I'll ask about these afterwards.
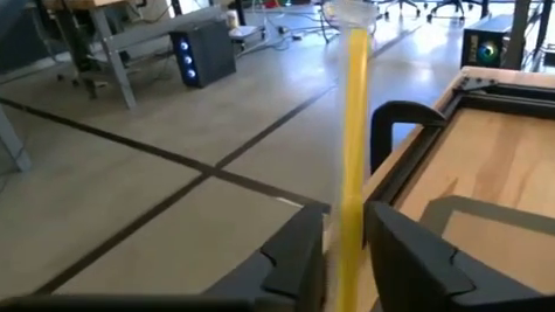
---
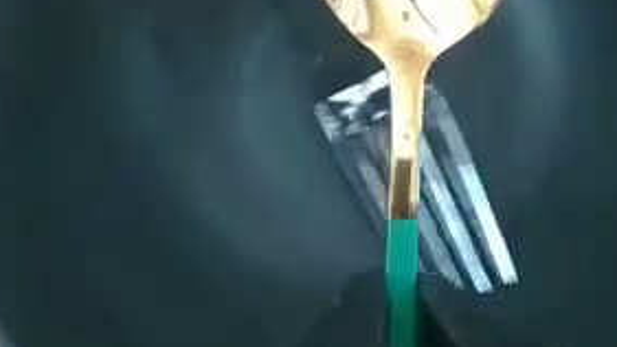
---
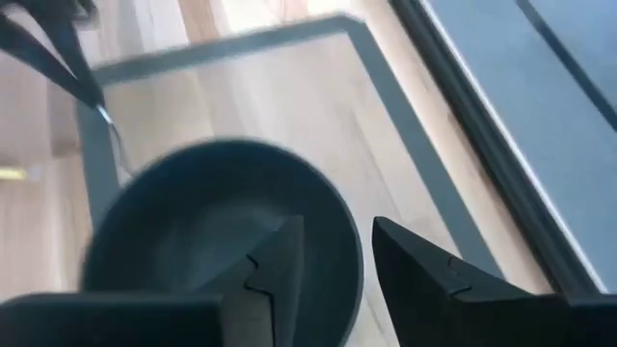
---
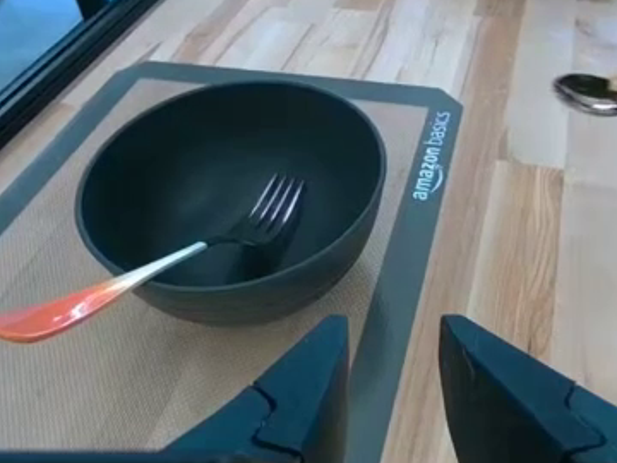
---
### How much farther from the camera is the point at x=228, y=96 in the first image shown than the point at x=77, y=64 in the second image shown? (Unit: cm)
307 centimeters

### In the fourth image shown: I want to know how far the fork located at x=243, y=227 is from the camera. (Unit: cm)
32 centimeters

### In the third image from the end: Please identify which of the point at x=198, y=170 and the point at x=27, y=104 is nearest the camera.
The point at x=27, y=104

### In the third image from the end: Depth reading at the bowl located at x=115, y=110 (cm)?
16 centimeters

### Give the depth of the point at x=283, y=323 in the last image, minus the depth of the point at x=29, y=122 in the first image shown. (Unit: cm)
-307 centimeters

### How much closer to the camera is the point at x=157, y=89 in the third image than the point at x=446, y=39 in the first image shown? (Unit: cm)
328 centimeters

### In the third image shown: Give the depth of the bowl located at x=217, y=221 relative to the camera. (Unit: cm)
22 centimeters

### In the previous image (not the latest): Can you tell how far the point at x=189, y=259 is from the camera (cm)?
22 centimeters

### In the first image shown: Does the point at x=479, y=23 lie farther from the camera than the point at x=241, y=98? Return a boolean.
False

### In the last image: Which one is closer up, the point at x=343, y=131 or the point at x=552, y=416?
The point at x=552, y=416

